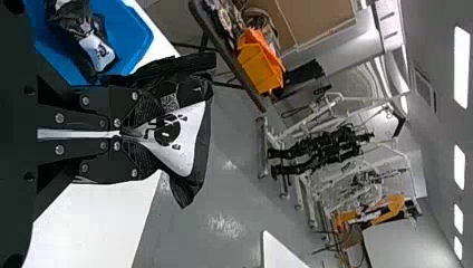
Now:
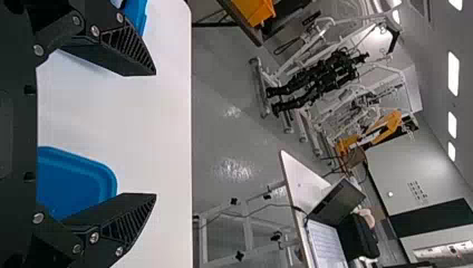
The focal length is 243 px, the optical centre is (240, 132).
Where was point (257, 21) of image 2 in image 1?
[265, 89]
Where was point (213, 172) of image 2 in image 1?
[192, 232]
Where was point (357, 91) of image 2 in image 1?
[360, 166]
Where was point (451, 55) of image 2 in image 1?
[457, 148]
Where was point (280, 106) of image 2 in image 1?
[279, 169]
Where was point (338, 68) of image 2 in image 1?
[342, 142]
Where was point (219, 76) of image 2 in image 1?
[222, 130]
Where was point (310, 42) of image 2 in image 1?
[318, 112]
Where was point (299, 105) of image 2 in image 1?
[299, 172]
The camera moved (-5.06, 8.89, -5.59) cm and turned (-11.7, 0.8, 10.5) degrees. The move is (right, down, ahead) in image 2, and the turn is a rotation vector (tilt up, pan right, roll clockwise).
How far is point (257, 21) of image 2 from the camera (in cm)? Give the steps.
Match in image 1: (265, 89)
Lens distortion: small
Corrected for the turn = (265, 89) rotated by (11.7, -0.8, -10.5) degrees = (250, 32)
Disparity in y = 32 - 21 = 11 px
Pixels from centre = 32 - 132 = -100 px
Depth = (focal length * move down - pixels from centre * move ahead) / disparity = (243 * 8.89 - (-100) * (-5.59)) / 11 = (2160.27 - 559) / 11 = 1601.27 / 11 = 145.6 cm
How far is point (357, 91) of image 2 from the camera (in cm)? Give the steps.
Match in image 1: (360, 166)
Lens distortion: small
Corrected for the turn = (360, 166) rotated by (11.7, -0.8, -10.5) degrees = (356, 94)
Disparity in y = 94 - 91 = 3 px, too small to triangulate
Depth by eye ~ 471.3 cm
